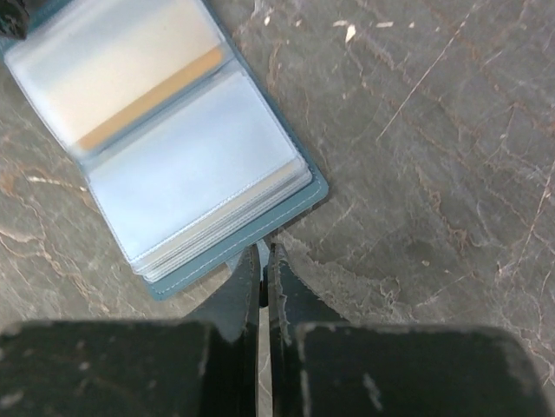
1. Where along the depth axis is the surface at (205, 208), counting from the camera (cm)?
About 18 centimeters.
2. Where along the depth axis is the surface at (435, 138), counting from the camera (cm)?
About 19 centimeters.
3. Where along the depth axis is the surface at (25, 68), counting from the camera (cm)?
About 18 centimeters.
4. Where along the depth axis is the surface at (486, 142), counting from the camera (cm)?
About 19 centimeters.
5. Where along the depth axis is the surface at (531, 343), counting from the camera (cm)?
About 19 centimeters.
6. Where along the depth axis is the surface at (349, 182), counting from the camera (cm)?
About 19 centimeters.
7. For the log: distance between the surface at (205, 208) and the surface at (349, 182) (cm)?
About 7 centimeters.
